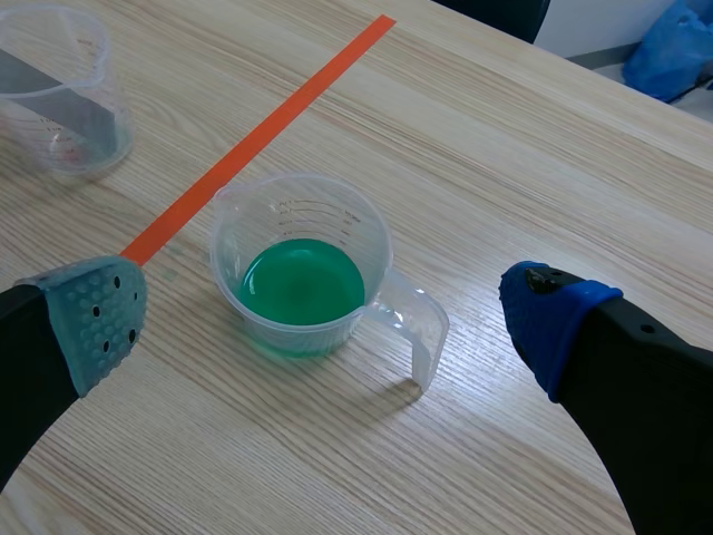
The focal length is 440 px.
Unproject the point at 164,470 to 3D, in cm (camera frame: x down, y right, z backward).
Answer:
(11.8, -11.3, -24.6)

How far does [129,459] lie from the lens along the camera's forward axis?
24.7 centimetres

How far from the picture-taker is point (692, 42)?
1.454m

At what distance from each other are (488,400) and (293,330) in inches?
5.92

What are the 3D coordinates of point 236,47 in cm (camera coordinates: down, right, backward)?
(-21.5, -12.5, -42.8)

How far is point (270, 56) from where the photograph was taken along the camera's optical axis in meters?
0.427

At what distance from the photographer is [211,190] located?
342 mm

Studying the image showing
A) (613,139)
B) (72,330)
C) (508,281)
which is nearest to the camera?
(72,330)

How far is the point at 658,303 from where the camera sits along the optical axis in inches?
13.25

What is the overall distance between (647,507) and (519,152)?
0.371m

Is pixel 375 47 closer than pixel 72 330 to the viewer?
No

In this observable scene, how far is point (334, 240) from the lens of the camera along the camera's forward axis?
28.0cm

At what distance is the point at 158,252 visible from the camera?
1.020 feet

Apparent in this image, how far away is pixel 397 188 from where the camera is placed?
0.364 meters

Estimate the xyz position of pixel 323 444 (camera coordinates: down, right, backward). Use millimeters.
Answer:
(108, -24, -261)

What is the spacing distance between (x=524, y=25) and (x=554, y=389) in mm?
517

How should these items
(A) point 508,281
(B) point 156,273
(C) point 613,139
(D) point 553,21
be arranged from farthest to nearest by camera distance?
(D) point 553,21
(C) point 613,139
(B) point 156,273
(A) point 508,281

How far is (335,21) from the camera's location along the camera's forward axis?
1.527ft

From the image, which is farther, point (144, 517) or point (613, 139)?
point (613, 139)

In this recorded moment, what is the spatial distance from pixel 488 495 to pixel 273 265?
0.631 feet

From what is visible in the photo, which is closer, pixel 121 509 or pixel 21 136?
pixel 121 509

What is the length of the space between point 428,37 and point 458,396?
380mm

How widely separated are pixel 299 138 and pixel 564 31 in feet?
4.831
